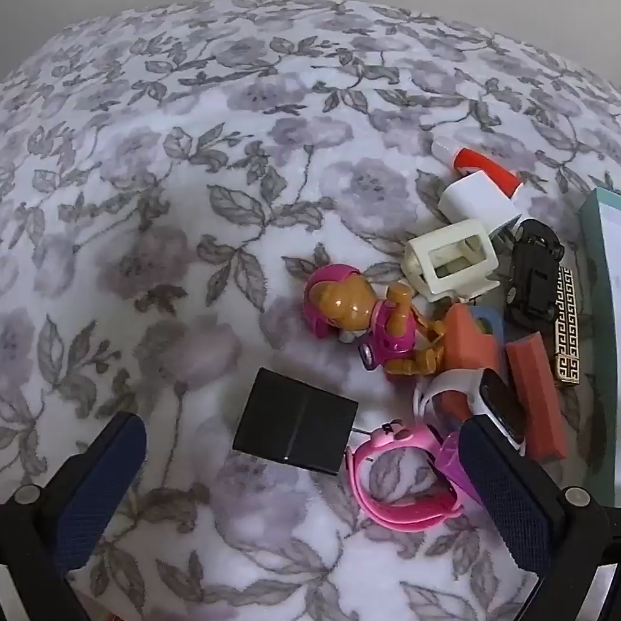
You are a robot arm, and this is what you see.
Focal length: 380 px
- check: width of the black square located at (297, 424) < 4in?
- yes
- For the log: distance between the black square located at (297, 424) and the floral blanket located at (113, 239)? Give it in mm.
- 189mm
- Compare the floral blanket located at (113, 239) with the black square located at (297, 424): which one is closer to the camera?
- the black square
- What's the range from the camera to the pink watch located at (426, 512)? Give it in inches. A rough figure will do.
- 6in
